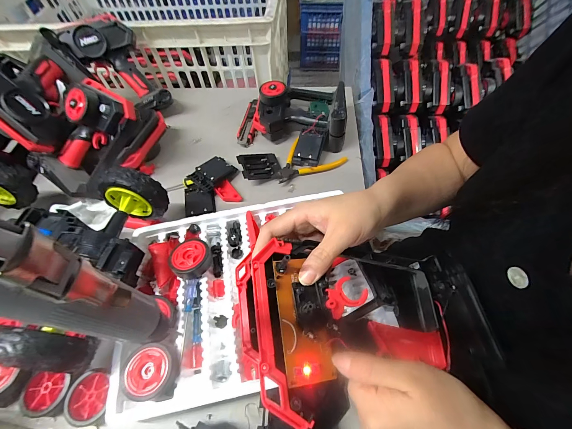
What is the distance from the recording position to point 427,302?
25.0 cm

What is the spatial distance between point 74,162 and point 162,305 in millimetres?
344

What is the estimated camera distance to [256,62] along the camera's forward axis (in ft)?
2.106

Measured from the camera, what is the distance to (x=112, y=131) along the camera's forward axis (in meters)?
0.429

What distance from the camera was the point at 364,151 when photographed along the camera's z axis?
2.167ft

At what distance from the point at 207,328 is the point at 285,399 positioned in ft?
0.587

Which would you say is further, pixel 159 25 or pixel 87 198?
pixel 159 25

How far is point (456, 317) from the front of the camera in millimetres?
234

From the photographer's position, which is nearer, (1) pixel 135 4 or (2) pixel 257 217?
(2) pixel 257 217

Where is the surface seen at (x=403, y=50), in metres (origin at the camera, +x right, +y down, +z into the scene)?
(0.317, -0.442, 0.698)

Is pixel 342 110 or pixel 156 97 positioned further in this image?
pixel 156 97

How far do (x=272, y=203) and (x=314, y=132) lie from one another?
183mm

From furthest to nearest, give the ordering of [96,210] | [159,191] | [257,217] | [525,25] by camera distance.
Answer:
[525,25] → [96,210] → [257,217] → [159,191]

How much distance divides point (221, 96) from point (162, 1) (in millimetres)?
760

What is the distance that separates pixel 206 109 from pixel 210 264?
426 millimetres

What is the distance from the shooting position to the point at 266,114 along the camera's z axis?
52.8 centimetres

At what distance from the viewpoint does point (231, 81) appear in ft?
2.294

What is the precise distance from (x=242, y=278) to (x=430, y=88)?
720 millimetres

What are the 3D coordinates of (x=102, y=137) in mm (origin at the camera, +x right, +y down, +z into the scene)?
(-318, -134, 452)

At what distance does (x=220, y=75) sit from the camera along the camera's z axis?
686 millimetres

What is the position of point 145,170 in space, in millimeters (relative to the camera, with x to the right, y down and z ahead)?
(-282, -89, 523)

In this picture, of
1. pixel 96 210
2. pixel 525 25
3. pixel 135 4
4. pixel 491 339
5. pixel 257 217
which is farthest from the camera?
pixel 135 4

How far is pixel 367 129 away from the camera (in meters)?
0.658
